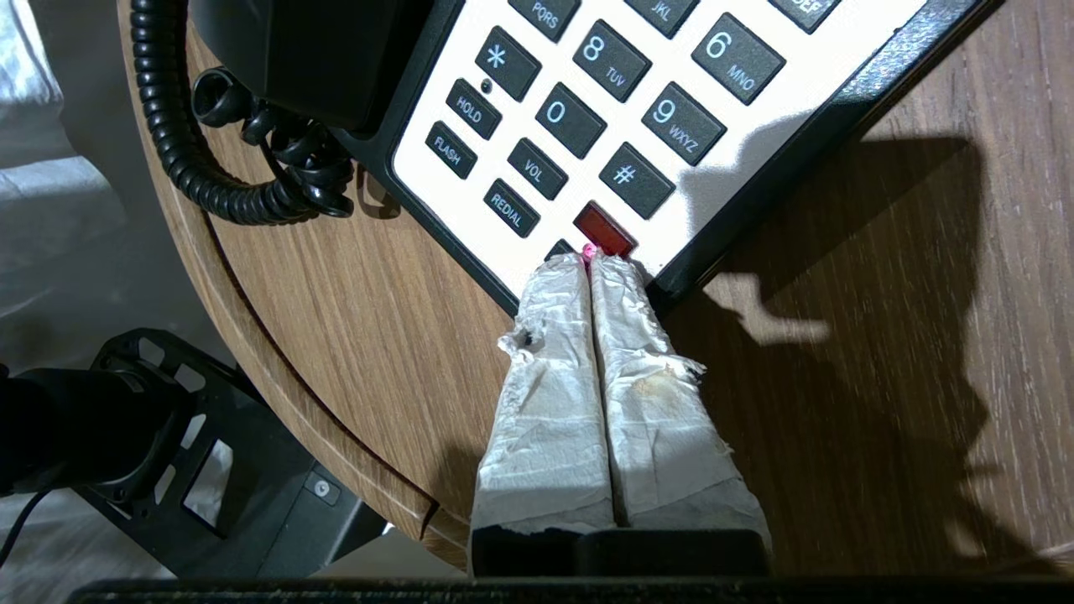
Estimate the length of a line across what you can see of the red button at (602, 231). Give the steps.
Actual size ≈ 1.4 cm
Opposite edges: (581, 211), (626, 254)
Size in pixels = √((626 − 581)² + (254 − 211)²) = 62 px
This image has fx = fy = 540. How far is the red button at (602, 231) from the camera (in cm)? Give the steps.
Distance = focal length × actual size / size in pixels = 540 × 1.4 / 62 = 12.2 cm
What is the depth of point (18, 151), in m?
0.365
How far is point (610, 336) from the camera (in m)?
0.098
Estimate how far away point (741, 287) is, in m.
0.150
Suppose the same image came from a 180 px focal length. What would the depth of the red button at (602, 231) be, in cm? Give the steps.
Distance = focal length × actual size / size in pixels = 180 × 1.4 / 62 = 4.1 cm
